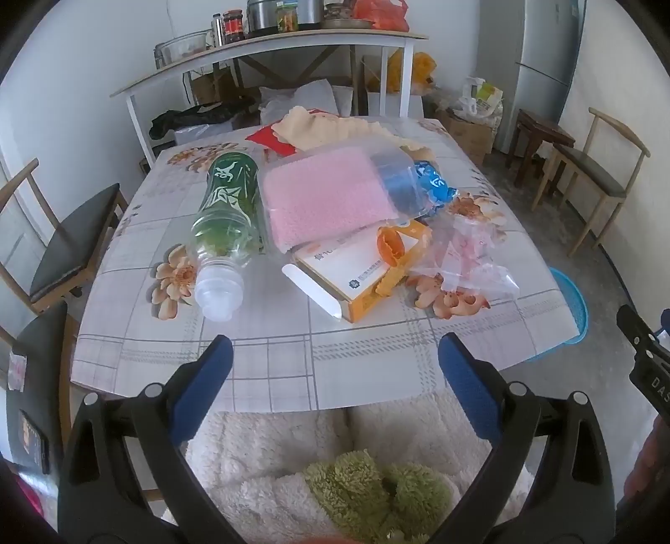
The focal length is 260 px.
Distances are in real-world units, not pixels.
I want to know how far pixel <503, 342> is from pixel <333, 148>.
The distance separating pixel <503, 342> and pixel <333, 148> is roughly 24.4 centimeters.
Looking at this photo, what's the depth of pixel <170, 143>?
Relative to the camera, pixel <170, 143> sits at a depth of 105.3 centimeters.
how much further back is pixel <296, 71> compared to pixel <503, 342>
Relative to pixel <503, 342>, pixel <296, 71> is further back by 137.2 centimeters.
